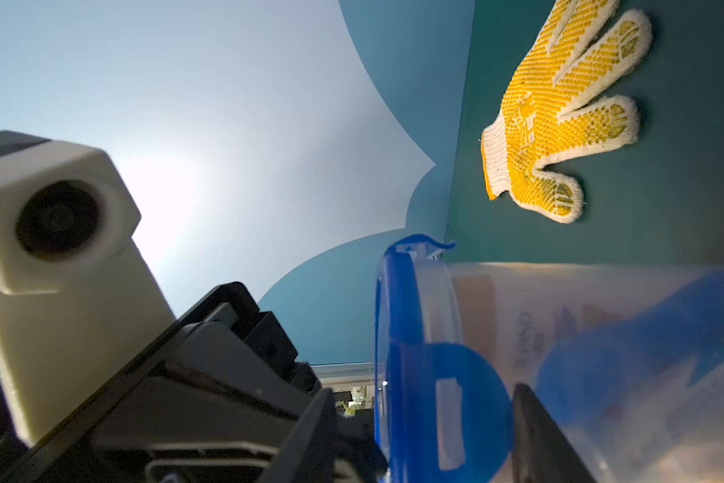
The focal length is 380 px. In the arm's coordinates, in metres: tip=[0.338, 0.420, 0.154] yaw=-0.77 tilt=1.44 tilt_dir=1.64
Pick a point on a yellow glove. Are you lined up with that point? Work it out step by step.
Yellow glove: pixel (563, 92)
Spot straight below the gripper: (632, 406)
Offset right in the picture ≈ -0.119 m
Offset up in the picture ≈ 0.164 m
Picture right, in the arm's axes = (cos(yaw), sin(yaw)) = (cos(-0.77), sin(-0.77)) = (0.718, -0.696)
Picture up, in the arm's axes = (-sin(yaw), cos(yaw)) = (0.696, 0.718)
Move = offset right * picture right + offset up * picture up = -0.119 * (0.718, -0.696) + 0.164 * (0.696, 0.718) = (0.029, 0.201) m
Target = tip + move = (0.338, 0.420) + (0.029, 0.201) = (0.367, 0.621) m
Length of the move = sqrt(0.029^2 + 0.201^2) = 0.203 m
Lined up (within 0.02 m)? 0.203 >= 0.02, so no
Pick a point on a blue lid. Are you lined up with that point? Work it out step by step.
Blue lid: pixel (394, 325)
Spot straight below the gripper: (632, 406)
Offset right in the picture ≈ 0.007 m (measured parallel to the ground, though from here the point appears left of the landing spot)
Offset up in the picture ≈ 0.020 m
Picture right, in the arm's axes = (cos(yaw), sin(yaw)) = (cos(-0.77), sin(-0.77)) = (0.718, -0.696)
Picture up, in the arm's axes = (-sin(yaw), cos(yaw)) = (0.696, 0.718)
Move = offset right * picture right + offset up * picture up = 0.007 * (0.718, -0.696) + 0.020 * (0.696, 0.718) = (0.019, 0.009) m
Target = tip + move = (0.338, 0.420) + (0.019, 0.009) = (0.357, 0.429) m
Length of the move = sqrt(0.019^2 + 0.009^2) = 0.021 m
Lined up (within 0.02 m)? 0.021 >= 0.02, so no
